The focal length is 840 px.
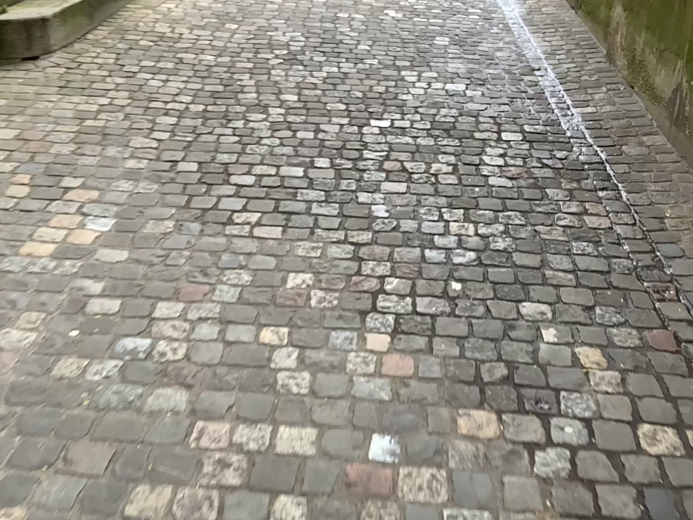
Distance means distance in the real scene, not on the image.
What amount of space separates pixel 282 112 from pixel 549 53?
1.86 m

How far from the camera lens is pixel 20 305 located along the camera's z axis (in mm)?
2412

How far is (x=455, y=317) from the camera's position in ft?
8.01

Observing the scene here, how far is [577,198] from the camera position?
10.4ft

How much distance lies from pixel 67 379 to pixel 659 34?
3046mm

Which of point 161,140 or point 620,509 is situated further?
point 161,140

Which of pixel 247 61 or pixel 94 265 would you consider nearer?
pixel 94 265

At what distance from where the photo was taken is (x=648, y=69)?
4.00m

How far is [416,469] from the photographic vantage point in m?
1.88

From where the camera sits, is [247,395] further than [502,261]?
No

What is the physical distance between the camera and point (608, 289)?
8.52 feet

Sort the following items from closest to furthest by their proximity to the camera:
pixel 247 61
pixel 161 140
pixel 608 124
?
pixel 161 140
pixel 608 124
pixel 247 61

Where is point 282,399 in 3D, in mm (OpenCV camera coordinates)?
(-155, 340, 2081)

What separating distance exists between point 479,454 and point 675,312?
0.92m

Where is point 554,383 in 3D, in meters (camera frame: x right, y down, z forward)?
(0.54, 0.32, 2.17)

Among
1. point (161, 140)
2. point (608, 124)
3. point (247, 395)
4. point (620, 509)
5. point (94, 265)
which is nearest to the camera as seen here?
point (620, 509)

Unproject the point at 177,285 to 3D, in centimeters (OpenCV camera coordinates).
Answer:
(-51, 7, 254)

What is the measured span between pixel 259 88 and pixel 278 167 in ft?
3.22

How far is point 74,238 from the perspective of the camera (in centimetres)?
277

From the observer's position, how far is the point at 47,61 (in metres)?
4.44

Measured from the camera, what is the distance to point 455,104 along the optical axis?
408 cm

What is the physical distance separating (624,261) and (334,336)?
107cm

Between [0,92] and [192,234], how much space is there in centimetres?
173
